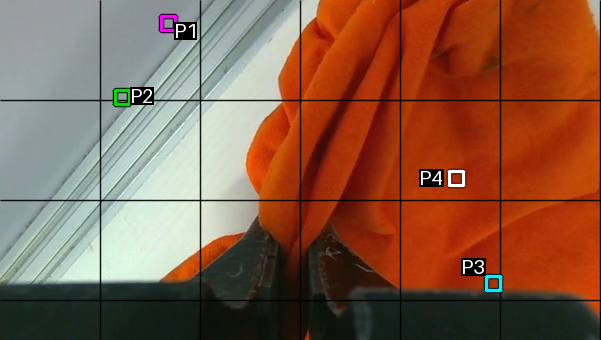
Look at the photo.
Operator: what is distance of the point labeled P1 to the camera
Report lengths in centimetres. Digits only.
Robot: 24.6
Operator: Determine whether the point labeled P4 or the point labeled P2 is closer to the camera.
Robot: point labeled P4
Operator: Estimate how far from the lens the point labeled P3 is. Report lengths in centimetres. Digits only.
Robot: 16.5
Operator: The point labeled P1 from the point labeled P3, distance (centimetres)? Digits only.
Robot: 22.2
